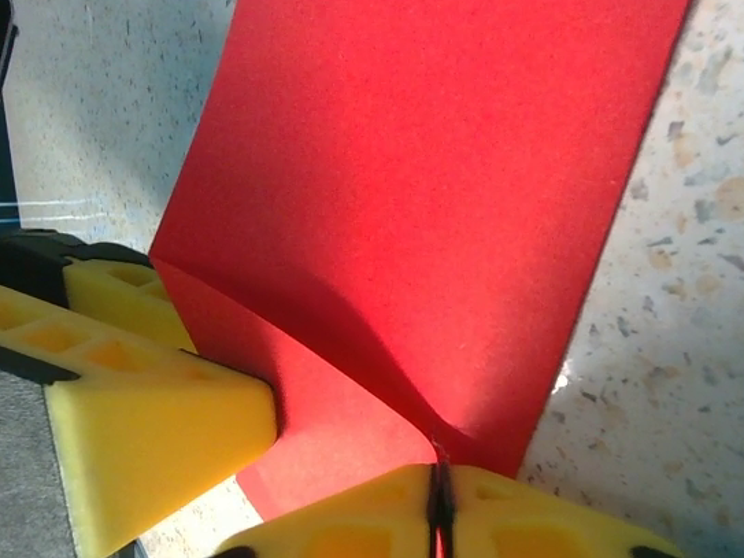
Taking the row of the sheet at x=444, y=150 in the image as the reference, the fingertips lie below it.
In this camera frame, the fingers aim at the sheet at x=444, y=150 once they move up.
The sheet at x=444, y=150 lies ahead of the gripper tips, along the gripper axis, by 0.9 in.
